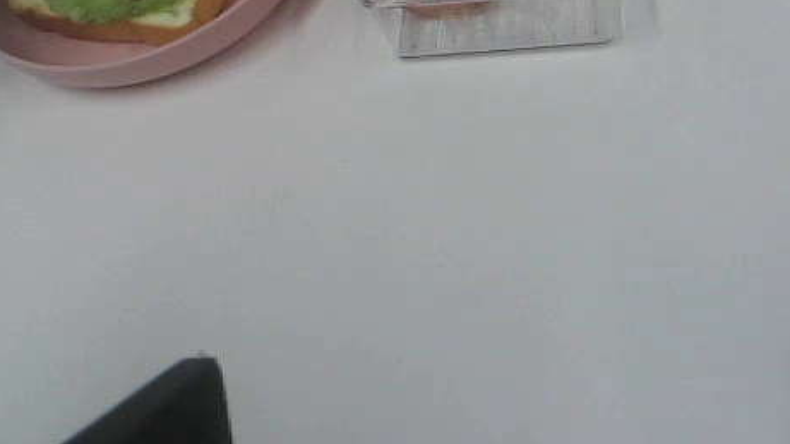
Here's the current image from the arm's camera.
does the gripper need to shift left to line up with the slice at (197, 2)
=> yes
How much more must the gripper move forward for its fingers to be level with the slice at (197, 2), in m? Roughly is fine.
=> 0.37 metres more.
